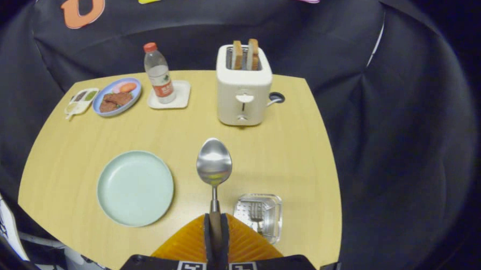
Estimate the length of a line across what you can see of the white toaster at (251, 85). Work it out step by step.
Real size ≈ 11.3 cm
Endpoints: (217, 85), (271, 85)
Size in pixels = 271 − 217 = 54 px
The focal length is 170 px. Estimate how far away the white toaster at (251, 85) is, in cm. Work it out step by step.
Distance from the camera = focal length × real size ÷ size in pixels = 170 × 11.3 ÷ 54 = 35.6 cm
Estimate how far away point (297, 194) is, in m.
0.35
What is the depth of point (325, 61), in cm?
56.3
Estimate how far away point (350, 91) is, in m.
0.61
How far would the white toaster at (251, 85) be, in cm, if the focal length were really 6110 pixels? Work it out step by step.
Distance from the camera = focal length × real size ÷ size in pixels = 6110 × 11.3 ÷ 54 = 1278.6 cm
